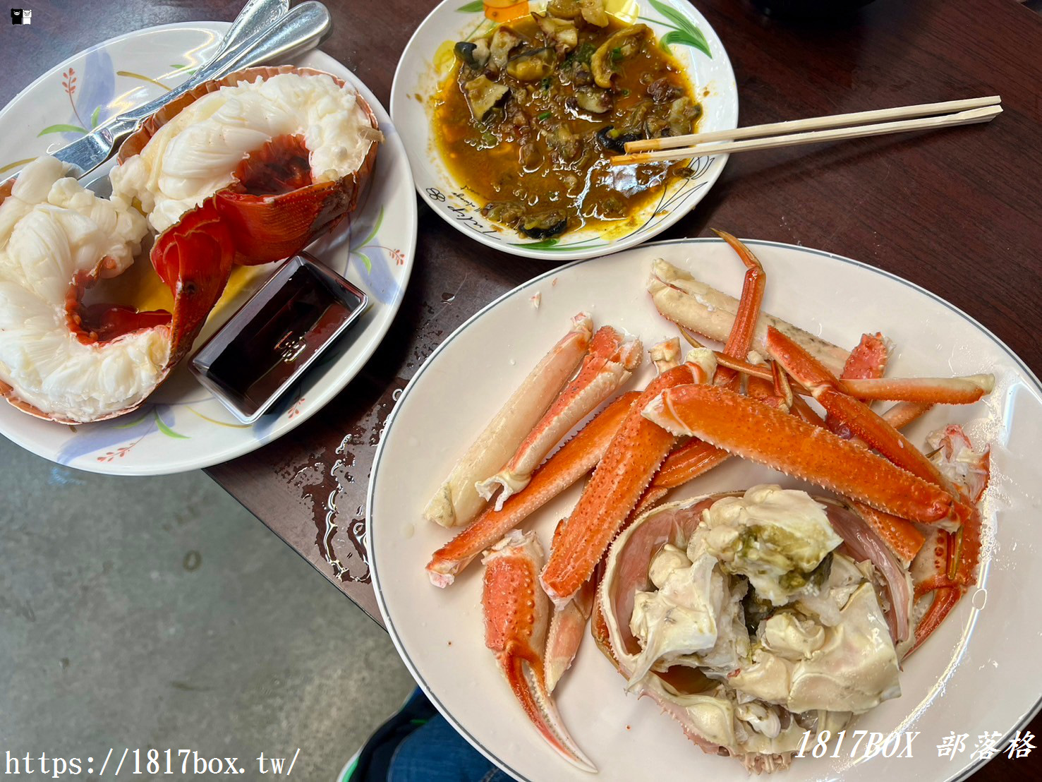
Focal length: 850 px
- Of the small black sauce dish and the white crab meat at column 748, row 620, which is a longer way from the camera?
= small black sauce dish
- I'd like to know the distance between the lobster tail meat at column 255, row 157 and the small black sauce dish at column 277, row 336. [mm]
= 95
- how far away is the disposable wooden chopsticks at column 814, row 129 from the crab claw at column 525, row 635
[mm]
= 313
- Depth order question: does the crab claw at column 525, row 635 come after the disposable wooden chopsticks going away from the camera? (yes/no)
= No
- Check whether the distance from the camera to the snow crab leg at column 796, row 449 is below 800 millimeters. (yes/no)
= Yes
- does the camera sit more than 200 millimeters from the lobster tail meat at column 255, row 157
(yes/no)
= Yes
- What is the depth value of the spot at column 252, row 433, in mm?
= 421
